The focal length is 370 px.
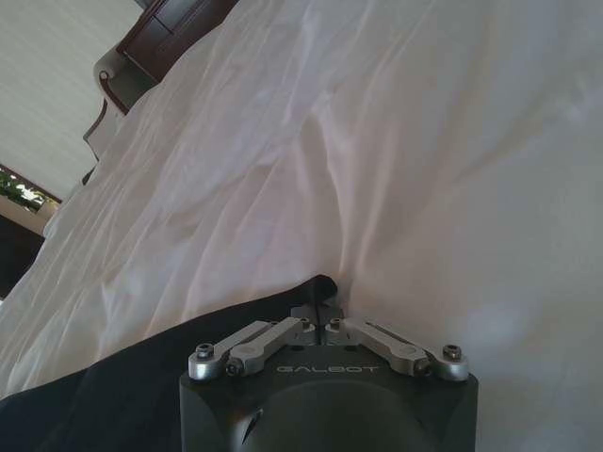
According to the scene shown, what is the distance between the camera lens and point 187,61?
1126mm

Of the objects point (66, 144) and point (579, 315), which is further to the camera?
point (66, 144)

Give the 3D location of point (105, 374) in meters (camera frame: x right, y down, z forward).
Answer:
(-0.153, 0.116, 0.292)

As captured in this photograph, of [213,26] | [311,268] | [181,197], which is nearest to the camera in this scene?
[311,268]

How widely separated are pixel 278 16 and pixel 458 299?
0.611 metres

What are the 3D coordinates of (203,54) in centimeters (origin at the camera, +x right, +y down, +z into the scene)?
(-26.1, -49.2, 102.3)

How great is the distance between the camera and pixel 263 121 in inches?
16.73

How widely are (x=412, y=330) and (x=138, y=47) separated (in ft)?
10.388

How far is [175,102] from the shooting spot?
2.716 ft

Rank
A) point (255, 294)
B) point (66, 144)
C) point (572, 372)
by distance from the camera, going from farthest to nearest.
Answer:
1. point (66, 144)
2. point (255, 294)
3. point (572, 372)

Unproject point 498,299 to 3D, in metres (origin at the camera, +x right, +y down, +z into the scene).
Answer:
(0.077, 0.027, 0.140)

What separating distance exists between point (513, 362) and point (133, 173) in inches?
27.65

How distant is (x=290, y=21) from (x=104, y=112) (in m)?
3.452

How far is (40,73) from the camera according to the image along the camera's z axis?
3.248m

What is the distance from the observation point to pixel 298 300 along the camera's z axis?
0.702 feet

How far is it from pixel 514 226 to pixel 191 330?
0.203 m

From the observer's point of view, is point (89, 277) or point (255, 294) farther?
point (89, 277)

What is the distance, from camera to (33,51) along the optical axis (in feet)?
10.264

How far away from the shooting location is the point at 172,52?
2.742m

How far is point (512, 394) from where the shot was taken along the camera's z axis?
12.3 cm

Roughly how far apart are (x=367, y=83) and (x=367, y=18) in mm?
133

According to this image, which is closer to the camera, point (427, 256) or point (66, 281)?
point (427, 256)

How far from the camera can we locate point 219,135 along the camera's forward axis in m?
0.482
